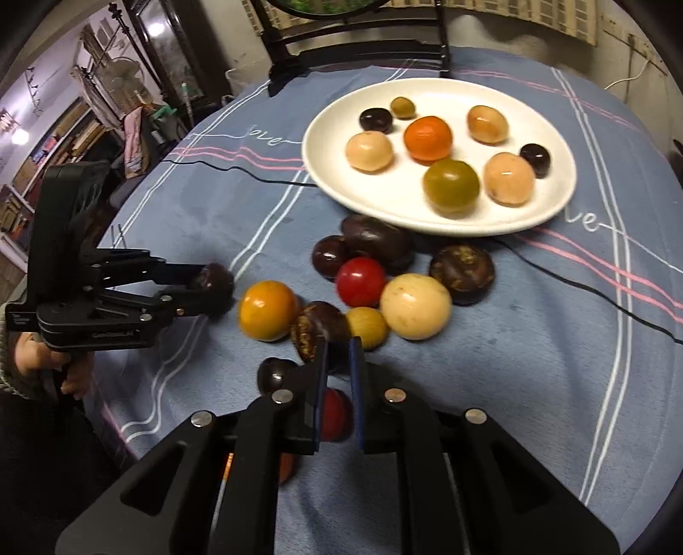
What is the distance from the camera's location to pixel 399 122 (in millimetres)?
249

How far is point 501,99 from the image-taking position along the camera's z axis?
0.673ft

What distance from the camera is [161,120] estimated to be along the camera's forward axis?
4.883ft

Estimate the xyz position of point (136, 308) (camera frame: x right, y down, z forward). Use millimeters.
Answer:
(-124, 18, 125)

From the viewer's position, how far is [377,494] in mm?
105

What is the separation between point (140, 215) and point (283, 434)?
0.431 m

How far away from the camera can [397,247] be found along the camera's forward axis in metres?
0.149

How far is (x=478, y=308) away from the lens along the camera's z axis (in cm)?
14.4

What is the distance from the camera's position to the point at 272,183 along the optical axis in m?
0.259

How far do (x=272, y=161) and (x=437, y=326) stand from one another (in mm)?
257

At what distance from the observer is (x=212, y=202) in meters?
0.269

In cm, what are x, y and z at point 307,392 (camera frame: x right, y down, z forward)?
(-1.0, 3.8, 8.1)

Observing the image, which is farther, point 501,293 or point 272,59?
point 272,59

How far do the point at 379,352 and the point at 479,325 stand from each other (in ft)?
0.206

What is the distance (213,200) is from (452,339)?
0.280m

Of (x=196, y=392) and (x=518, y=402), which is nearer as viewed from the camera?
(x=518, y=402)

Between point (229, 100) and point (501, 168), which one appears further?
point (229, 100)
